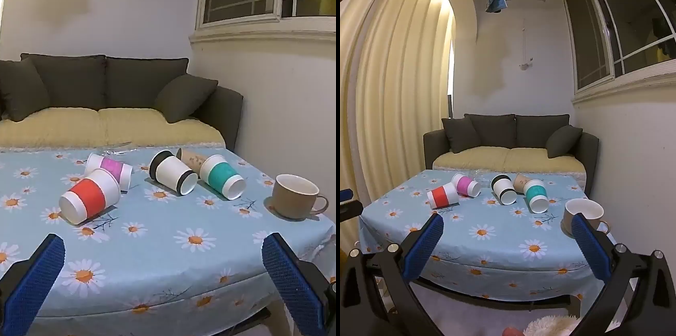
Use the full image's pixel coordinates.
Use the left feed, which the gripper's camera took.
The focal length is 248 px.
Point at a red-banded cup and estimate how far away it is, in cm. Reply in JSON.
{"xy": [90, 201], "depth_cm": 38.8}
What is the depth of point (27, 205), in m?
0.41
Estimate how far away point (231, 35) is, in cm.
122.1
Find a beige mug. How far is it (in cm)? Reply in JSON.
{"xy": [295, 196], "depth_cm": 44.0}
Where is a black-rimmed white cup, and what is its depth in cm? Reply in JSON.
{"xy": [173, 173], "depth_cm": 52.2}
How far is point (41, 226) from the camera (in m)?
0.37
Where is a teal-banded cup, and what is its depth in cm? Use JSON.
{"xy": [222, 177], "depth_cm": 52.4}
